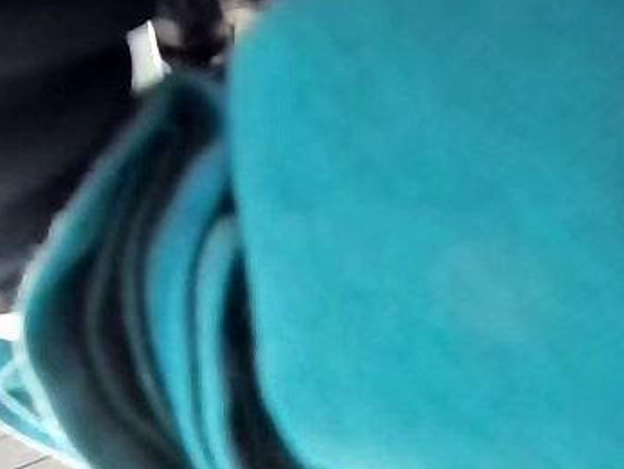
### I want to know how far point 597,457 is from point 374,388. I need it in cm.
2.0

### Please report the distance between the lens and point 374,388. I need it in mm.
53

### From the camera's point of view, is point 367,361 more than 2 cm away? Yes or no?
Yes.

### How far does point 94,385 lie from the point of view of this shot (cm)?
6.6

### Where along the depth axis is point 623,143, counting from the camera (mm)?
51

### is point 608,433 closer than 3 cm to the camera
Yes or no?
No.

